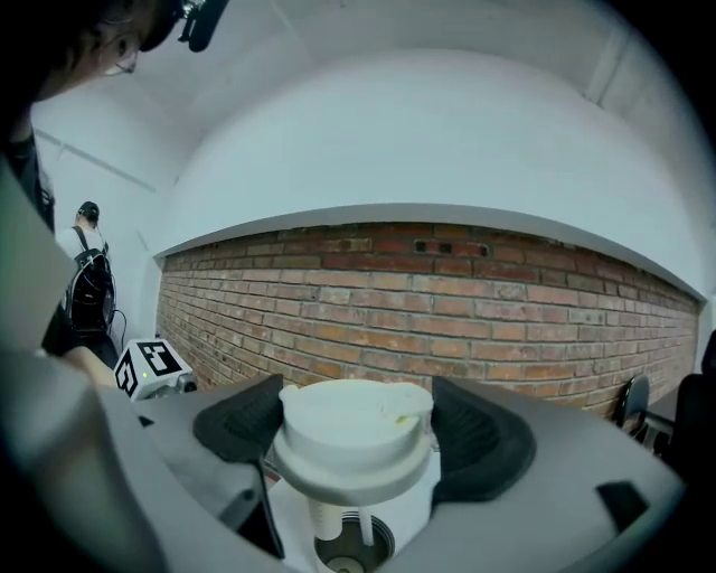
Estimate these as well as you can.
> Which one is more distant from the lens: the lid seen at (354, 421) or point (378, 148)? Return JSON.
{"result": "point (378, 148)"}
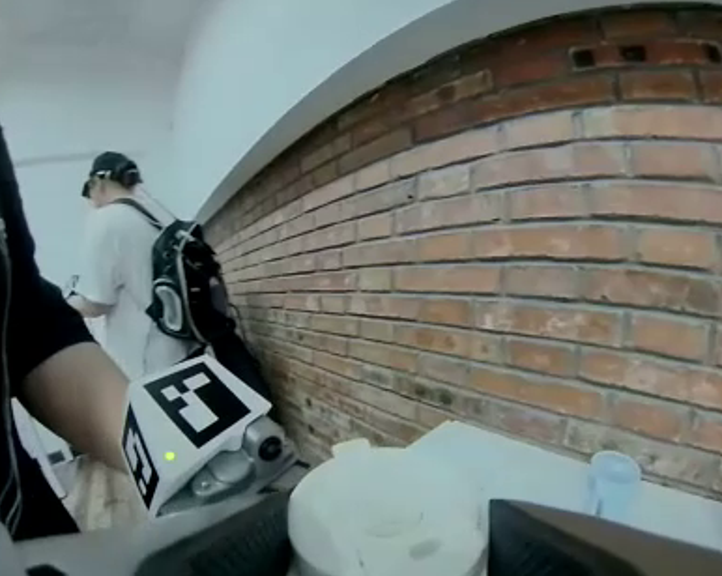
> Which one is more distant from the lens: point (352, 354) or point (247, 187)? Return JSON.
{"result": "point (247, 187)"}
